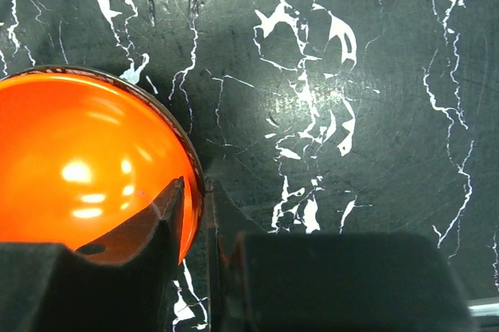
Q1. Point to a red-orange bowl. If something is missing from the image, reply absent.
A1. (60, 162)

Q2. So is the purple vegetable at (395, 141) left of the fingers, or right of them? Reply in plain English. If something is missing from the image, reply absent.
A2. absent

